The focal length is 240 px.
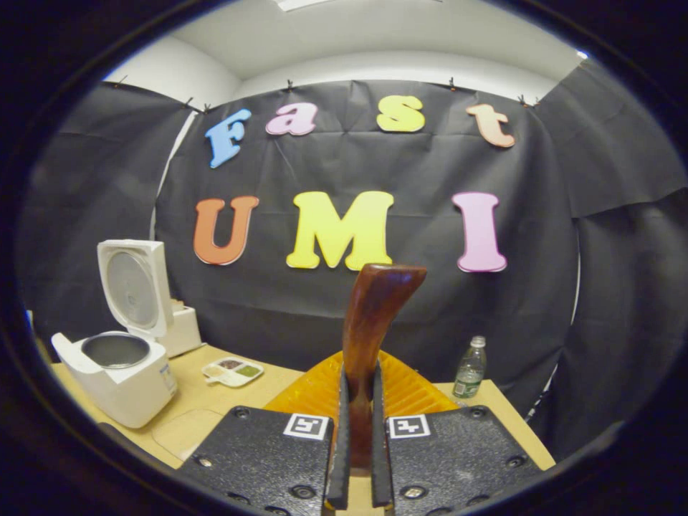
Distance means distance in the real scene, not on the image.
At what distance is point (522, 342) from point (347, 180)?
0.96m

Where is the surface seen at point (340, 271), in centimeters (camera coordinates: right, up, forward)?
(-1.3, -5.0, 77.2)

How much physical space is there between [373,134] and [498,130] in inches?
22.96

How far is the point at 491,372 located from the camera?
24.72 inches

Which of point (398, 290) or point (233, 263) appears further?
point (233, 263)

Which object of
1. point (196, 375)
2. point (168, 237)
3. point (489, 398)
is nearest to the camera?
point (489, 398)

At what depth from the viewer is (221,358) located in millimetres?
635

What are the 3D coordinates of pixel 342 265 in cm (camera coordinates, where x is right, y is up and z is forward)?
(-0.4, -2.9, 77.3)

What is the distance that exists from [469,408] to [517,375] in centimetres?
95.4

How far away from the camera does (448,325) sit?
0.69m

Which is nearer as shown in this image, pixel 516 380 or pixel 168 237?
pixel 516 380

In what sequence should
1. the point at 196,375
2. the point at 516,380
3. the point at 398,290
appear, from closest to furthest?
the point at 398,290, the point at 196,375, the point at 516,380

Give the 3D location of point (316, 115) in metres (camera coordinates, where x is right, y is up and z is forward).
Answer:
(-0.136, 0.741, 0.867)

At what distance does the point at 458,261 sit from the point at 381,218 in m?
0.31

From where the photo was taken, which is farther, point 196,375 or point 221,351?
point 221,351

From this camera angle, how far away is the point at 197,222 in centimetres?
84.9

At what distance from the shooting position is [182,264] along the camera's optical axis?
32.34 inches

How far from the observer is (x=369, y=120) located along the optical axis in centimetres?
82.9

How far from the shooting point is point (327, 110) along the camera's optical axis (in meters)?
0.87

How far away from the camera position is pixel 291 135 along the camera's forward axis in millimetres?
868

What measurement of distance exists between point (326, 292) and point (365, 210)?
347mm

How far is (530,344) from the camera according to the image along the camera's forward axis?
601mm

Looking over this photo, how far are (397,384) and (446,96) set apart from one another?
4.258 feet
